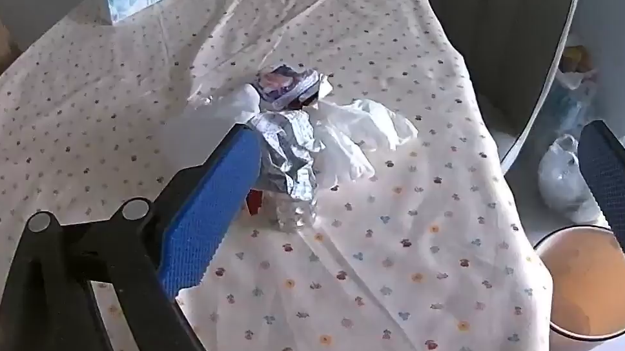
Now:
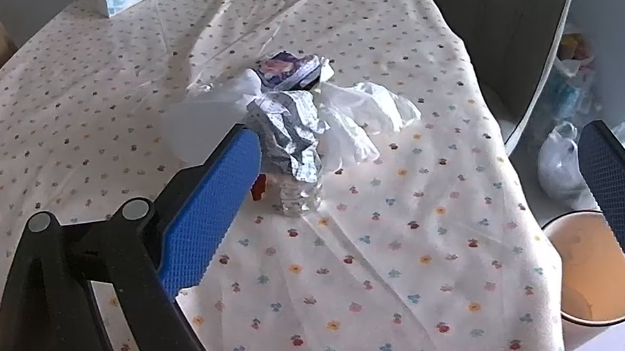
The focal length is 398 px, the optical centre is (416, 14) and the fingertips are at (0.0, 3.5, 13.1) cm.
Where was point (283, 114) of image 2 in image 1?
[279, 134]
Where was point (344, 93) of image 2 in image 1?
[341, 111]
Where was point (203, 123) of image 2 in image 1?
[202, 137]
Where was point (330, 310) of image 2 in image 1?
[323, 324]
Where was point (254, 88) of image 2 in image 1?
[252, 104]
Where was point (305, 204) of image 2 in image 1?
[300, 220]
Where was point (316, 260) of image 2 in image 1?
[310, 275]
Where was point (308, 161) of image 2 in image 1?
[304, 179]
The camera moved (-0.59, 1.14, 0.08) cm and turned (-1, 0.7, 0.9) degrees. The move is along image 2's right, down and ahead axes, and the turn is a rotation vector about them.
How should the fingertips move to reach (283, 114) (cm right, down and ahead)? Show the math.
Match in image 1: (279, 134)
Lens distortion: too large to triangulate
Estimated depth ≈ 24.2 cm
Right of the camera ≈ -8.7 cm
Down from the camera ≈ 6.5 cm
From the fingertips = (right, down, depth) - fingertips = (-8.7, 6.5, 24.2) - (0.0, 3.5, 13.1) = (-8.7, 3.0, 11.1) cm
Between the fingers? no
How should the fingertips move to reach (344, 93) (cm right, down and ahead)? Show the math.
Match in image 1: (341, 111)
Lens distortion: too large to triangulate
Estimated depth ≈ 32.9 cm
Right of the camera ≈ -6.1 cm
Down from the camera ≈ 6.7 cm
From the fingertips = (right, down, depth) - fingertips = (-6.1, 6.7, 32.9) - (0.0, 3.5, 13.1) = (-6.1, 3.2, 19.8) cm
Between the fingers? no
